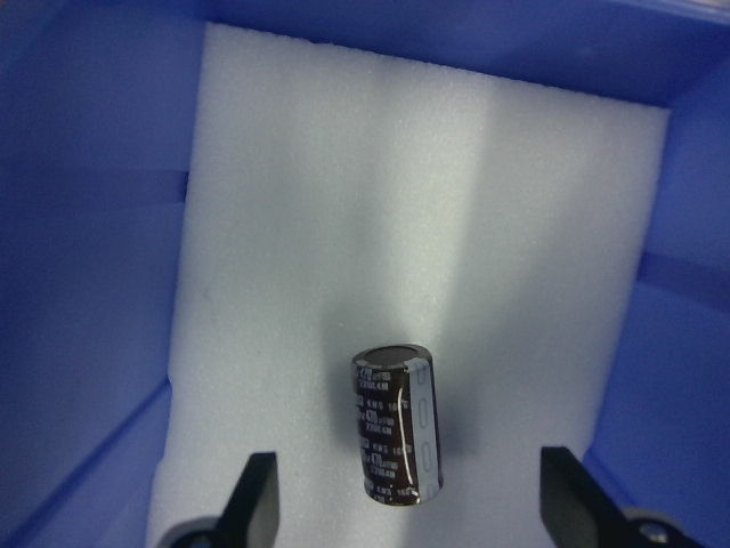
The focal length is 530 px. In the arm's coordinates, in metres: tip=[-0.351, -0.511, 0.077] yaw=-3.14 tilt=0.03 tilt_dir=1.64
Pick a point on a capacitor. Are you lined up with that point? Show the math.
Capacitor: pixel (391, 376)
Where the gripper would land: (399, 418)
Gap right in the image ≈ -0.003 m
Gap up in the image ≈ 0.016 m
Image right, in the arm's axes = (cos(yaw), sin(yaw)) = (cos(-3.14), sin(-3.14)) = (-1.000, -0.002)
Image up, in the arm's axes = (-sin(yaw), cos(yaw)) = (0.002, -1.000)
Move = gap right × image right + gap up × image up = -0.003 × (-1.000, -0.002) + 0.016 × (0.002, -1.000) = (0.003, -0.016) m
Goal = tip + move = (-0.351, -0.511) + (0.003, -0.016) = (-0.348, -0.527) m
Distance to move = √(0.003² + (-0.016)²) = 0.016 m
Lined up (within 0.02 m)? 0.016 < 0.02, so yes
